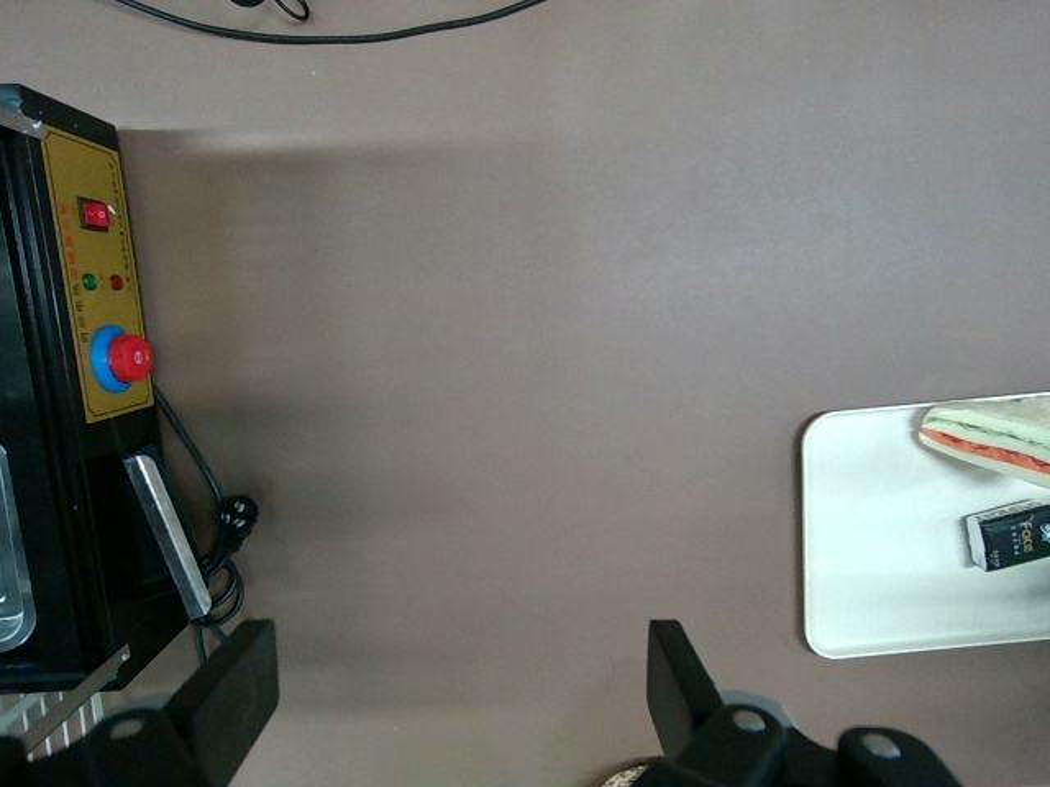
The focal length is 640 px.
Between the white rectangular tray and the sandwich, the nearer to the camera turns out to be the sandwich.
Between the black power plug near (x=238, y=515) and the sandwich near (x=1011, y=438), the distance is 67.6 cm.
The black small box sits 60.4 cm from the camera.
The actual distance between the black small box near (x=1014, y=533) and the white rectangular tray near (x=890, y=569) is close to 11.5 cm.
